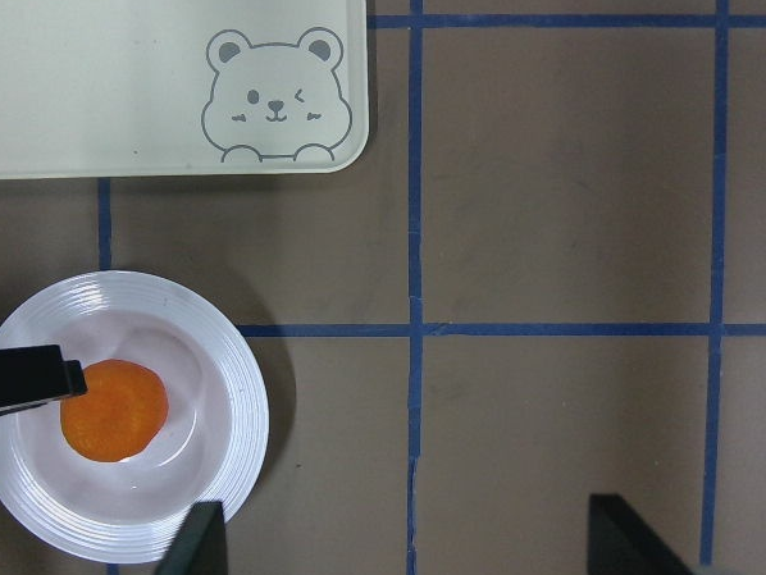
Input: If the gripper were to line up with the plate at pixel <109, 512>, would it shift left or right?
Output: left
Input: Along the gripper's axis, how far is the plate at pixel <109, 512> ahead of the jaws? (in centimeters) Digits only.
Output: 28.6
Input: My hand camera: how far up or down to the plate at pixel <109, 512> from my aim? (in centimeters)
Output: down 14.3
